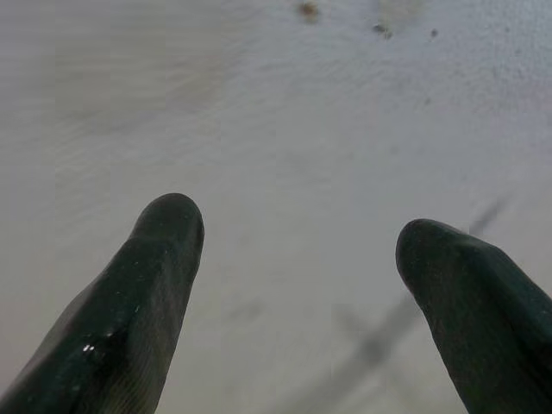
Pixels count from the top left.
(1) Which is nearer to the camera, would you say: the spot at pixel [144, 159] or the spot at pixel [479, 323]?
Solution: Looks like the spot at pixel [479, 323].
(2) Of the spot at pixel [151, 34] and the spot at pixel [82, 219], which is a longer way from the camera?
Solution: The spot at pixel [82, 219] lies farther out.
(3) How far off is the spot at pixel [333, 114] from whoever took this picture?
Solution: 0.180 m or so.
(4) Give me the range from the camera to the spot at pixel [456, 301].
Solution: The depth is 0.075 m.
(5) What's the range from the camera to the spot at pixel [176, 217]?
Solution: The depth is 0.087 m.
